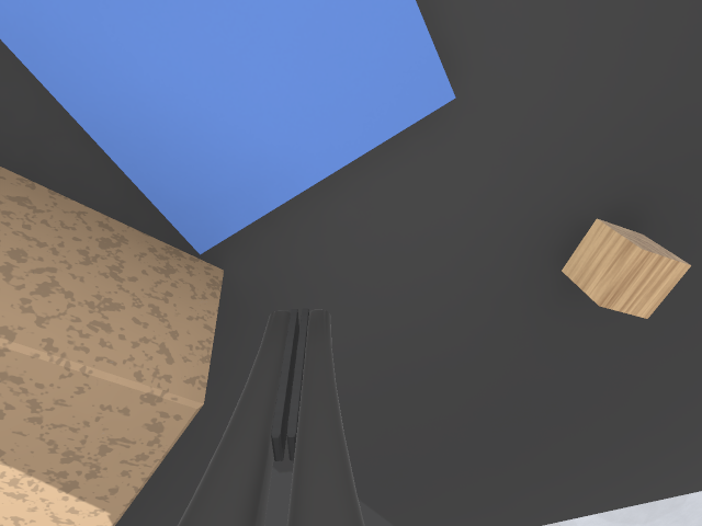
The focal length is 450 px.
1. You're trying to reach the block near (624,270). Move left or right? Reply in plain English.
The side of the gripper that the block near (624,270) is on is the right.
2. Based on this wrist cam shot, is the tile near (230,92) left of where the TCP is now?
Yes.
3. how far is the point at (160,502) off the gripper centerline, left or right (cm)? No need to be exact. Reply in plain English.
In the left-right direction, the point at (160,502) is displaced from the claw by 6 centimetres left.
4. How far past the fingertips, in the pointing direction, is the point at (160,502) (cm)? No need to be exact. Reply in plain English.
The approach depth from the fingertips to the point at (160,502) is about 2 centimetres.
